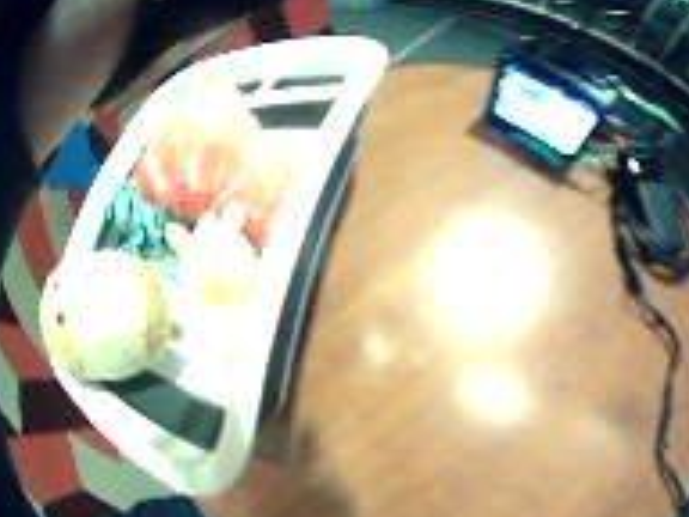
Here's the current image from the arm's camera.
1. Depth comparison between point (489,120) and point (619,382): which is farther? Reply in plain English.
My answer is point (489,120).
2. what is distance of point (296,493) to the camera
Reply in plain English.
I'd estimate 0.199 metres.
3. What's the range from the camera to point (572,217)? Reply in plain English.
I'd say 0.234 metres.
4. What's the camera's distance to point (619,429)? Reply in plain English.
It's about 0.148 metres away.
